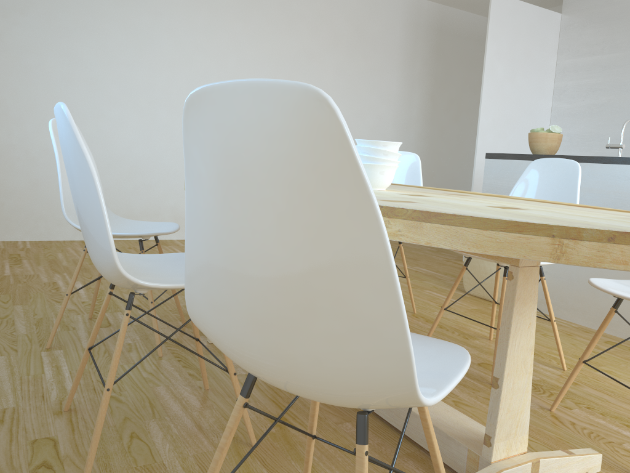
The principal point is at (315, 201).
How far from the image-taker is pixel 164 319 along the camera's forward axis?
2599 millimetres

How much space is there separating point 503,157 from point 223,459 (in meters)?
3.07

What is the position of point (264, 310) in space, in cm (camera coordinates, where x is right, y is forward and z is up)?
(-7, 77, -15)

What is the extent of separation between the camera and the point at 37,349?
2.10 m

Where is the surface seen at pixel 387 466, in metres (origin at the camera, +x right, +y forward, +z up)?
(0.12, 0.88, -0.43)

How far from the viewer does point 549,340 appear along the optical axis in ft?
8.94

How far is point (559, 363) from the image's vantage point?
2396mm

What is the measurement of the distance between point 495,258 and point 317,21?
454cm

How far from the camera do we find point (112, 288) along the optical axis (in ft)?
5.19

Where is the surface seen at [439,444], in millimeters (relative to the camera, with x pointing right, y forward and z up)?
(343, 1499, -668)

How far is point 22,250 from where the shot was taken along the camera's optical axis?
394 centimetres

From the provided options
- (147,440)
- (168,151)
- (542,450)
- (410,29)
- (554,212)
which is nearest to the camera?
(554,212)

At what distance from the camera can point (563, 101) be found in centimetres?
522

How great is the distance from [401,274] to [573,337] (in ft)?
4.87

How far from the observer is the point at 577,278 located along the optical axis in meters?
3.09

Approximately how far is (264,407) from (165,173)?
343 centimetres

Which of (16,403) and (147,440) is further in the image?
(16,403)

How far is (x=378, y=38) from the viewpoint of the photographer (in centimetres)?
585

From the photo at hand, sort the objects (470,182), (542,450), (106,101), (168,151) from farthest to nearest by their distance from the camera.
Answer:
1. (470,182)
2. (168,151)
3. (106,101)
4. (542,450)

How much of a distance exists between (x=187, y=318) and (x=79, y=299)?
633mm

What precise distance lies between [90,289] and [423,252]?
328cm

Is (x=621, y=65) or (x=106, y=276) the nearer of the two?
(x=106, y=276)
